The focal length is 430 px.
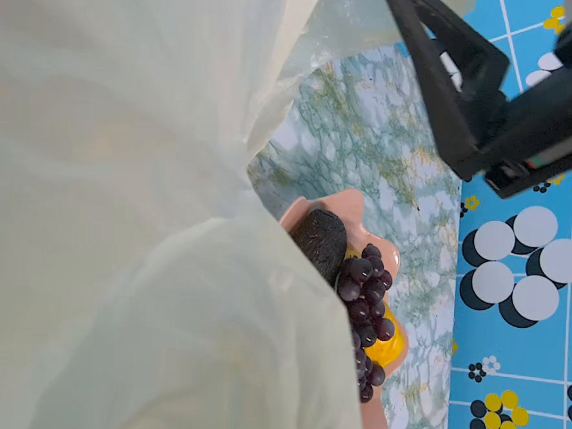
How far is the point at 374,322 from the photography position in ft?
1.177

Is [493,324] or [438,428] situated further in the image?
[493,324]

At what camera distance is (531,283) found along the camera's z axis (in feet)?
2.481

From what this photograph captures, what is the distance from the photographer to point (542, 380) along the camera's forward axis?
2.289 feet

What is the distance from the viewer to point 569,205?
0.756 m

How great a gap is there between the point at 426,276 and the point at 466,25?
541 millimetres

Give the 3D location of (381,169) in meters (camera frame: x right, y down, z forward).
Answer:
(0.134, -0.058, 0.588)

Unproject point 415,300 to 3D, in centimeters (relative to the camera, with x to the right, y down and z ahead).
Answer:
(20.1, 12.2, 64.7)

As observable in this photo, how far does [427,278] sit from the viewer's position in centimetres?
68.9

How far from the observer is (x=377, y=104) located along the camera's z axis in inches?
23.19

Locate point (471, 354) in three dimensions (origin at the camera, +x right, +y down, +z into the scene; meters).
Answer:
(0.348, 0.243, 0.779)

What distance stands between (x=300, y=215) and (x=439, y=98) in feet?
0.667

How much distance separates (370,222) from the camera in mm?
557

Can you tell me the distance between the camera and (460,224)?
2.874ft

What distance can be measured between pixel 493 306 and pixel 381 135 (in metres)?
0.415

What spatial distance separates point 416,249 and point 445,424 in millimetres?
295

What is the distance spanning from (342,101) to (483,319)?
0.512m

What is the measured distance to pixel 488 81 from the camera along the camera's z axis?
0.185 meters

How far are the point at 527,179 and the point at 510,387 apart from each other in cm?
69.1
